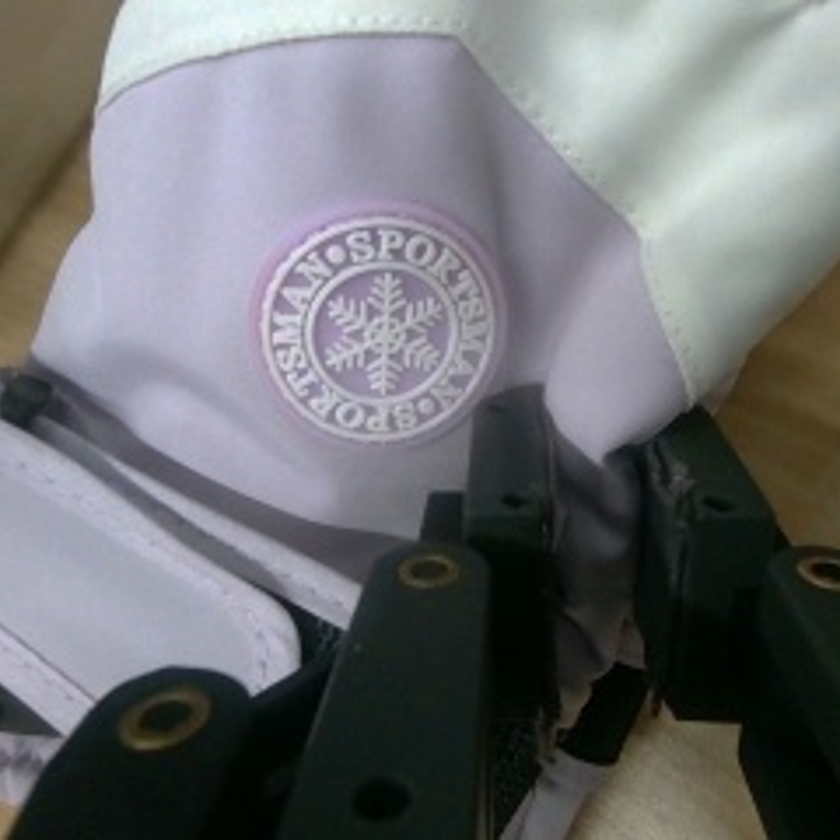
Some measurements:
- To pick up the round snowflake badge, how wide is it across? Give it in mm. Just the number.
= 26
